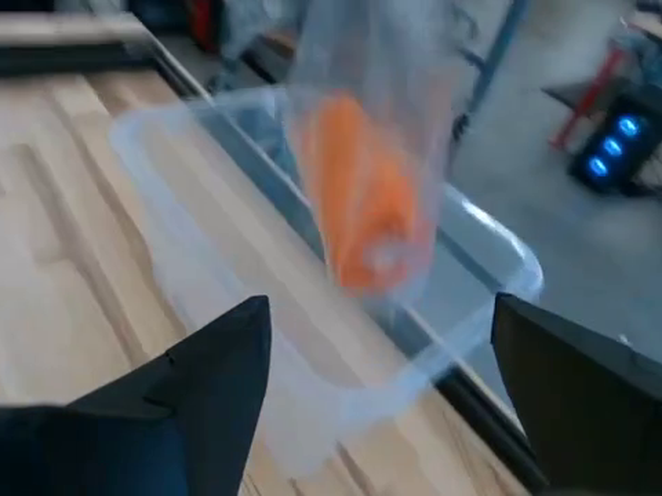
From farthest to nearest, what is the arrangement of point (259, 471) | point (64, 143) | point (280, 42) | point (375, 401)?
point (280, 42) → point (64, 143) → point (259, 471) → point (375, 401)

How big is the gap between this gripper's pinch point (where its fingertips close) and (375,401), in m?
0.110

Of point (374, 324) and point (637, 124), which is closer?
point (374, 324)

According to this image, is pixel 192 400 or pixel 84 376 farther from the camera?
pixel 84 376

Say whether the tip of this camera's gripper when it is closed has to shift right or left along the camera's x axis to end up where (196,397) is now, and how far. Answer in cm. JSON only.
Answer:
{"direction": "left", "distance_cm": 3.2}

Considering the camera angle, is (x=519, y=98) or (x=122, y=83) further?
(x=519, y=98)

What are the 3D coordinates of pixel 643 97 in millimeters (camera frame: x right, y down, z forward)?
(1521, -735, 2123)

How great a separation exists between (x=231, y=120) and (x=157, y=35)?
2.440 metres

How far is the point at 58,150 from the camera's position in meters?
0.476

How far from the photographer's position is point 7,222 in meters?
0.396

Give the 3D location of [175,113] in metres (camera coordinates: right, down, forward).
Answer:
(-0.111, -0.096, 0.319)

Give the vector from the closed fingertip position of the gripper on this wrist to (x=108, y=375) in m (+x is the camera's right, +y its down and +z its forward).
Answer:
(-0.168, 0.071, 0.205)

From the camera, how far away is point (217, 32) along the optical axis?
7.534 ft

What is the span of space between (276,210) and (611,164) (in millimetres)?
2367

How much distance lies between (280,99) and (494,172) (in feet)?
6.485

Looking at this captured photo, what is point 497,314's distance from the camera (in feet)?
0.338

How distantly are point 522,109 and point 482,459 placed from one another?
113.64 inches

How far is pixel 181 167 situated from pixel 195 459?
1.565 ft

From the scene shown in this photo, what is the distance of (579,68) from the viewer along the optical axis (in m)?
3.317

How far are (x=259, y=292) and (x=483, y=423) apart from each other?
0.699 ft

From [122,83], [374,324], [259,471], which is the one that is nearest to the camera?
[259,471]

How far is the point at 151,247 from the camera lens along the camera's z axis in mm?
411

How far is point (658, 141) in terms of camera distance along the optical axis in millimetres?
2167

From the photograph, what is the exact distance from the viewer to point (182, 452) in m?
0.061

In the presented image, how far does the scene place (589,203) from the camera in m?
2.159

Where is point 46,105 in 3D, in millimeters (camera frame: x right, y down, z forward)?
(-335, -168, 526)

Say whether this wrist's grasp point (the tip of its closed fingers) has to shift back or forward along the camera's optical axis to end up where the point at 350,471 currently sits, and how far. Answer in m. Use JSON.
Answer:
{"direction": "forward", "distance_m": 0.191}
